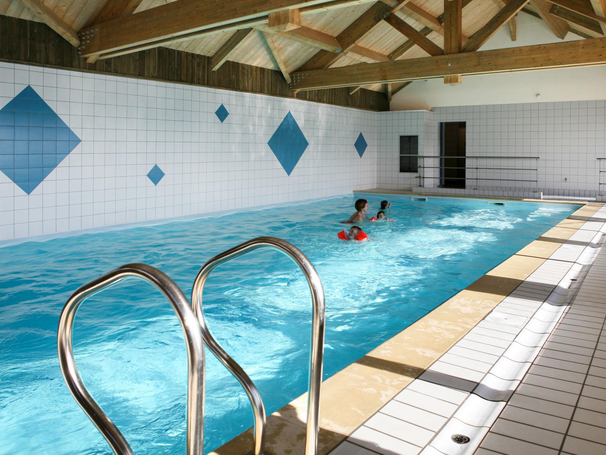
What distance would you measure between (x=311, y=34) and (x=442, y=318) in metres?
6.72

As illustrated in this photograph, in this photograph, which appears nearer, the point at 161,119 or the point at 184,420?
the point at 184,420

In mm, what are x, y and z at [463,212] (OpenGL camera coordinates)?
(3368, 316, -10033)

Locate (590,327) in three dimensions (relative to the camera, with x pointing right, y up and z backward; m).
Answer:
(1.75, -0.61, -2.92)

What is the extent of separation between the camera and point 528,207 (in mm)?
10269

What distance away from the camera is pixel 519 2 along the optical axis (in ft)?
28.1

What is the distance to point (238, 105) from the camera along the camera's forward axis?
29.6 feet

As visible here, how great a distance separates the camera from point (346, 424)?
5.99ft

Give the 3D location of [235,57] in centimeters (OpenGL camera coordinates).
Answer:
(-123, 311, -880)

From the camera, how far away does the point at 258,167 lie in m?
9.67

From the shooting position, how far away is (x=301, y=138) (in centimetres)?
1076

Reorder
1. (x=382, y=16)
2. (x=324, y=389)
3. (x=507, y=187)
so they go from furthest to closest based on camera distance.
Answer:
1. (x=507, y=187)
2. (x=382, y=16)
3. (x=324, y=389)

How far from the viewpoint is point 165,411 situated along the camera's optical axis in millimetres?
2577

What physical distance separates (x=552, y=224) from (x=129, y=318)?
7.48 meters

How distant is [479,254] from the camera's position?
6288mm

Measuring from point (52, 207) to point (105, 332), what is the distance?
3.48 meters

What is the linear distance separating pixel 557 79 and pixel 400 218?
5745 mm

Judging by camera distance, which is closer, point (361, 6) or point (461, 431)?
point (461, 431)

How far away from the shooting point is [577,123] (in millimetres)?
11306

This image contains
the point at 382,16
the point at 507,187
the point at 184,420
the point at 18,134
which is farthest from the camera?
the point at 507,187

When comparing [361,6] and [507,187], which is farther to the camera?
[507,187]

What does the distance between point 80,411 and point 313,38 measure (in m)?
7.41

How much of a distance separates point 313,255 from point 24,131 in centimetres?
394
